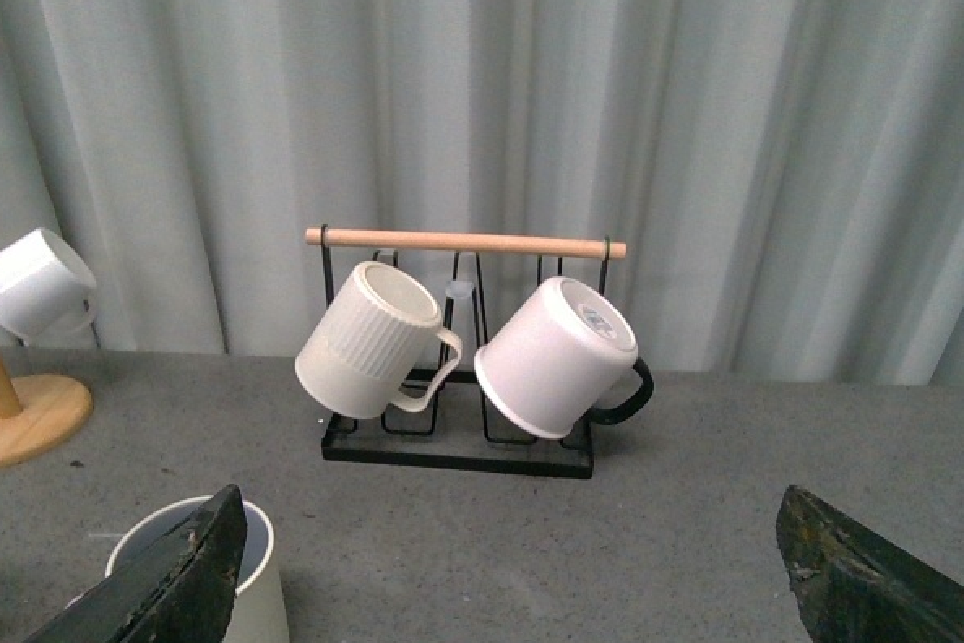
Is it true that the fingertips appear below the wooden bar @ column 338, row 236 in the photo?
yes
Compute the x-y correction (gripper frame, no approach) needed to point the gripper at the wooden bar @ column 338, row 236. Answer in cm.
9.5 cm left and 10.5 cm down
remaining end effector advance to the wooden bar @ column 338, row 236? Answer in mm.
418 mm
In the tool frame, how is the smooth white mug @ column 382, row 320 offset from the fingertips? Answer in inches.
2.1 in left, 5.3 in down and 12.8 in forward
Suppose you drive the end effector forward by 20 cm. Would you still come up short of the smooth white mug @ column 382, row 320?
yes
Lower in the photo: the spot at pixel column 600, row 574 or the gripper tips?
the spot at pixel column 600, row 574
